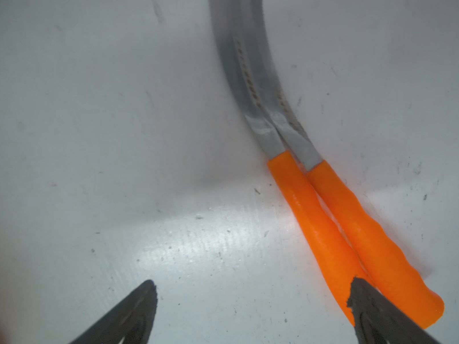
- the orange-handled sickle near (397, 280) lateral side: Right
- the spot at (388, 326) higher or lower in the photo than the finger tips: Lower
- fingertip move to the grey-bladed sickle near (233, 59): 0.2in left, 3.7in up, 2.1in forward
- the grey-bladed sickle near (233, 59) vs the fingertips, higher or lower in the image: Higher
